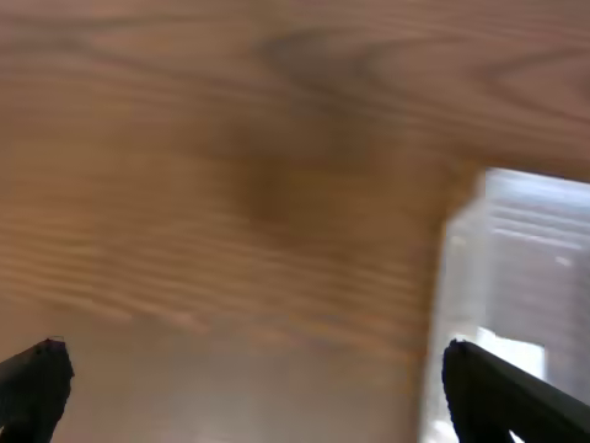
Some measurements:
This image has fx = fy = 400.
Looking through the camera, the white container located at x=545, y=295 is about 304 millimetres away.
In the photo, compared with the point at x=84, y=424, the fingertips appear higher.
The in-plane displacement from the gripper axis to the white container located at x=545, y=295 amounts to 225 millimetres to the right and 113 millimetres down.
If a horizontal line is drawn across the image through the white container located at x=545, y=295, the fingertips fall below it.
